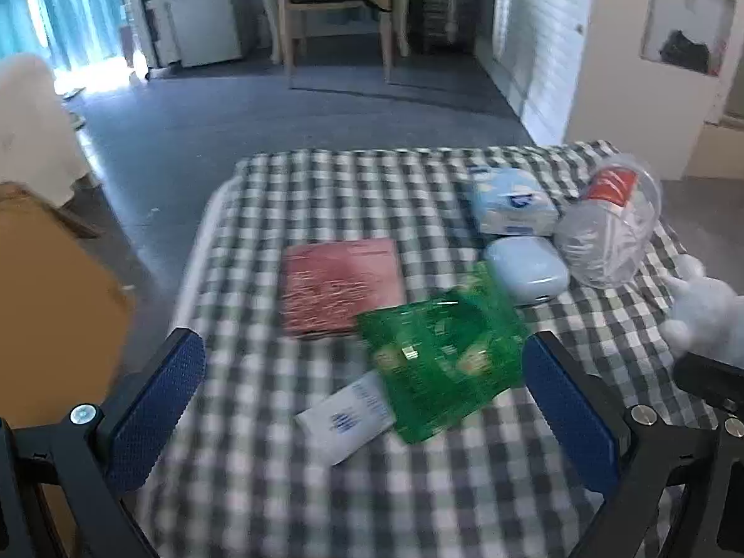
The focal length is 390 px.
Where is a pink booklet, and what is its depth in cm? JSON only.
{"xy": [340, 286], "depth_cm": 22.7}
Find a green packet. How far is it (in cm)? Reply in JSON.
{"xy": [440, 364], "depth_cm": 16.5}
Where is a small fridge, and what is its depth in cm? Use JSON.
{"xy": [196, 1], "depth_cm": 176.4}
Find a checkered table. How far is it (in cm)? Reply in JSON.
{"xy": [315, 515], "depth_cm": 13.5}
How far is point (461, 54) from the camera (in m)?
1.971
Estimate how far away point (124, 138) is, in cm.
152.8
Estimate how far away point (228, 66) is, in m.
2.011
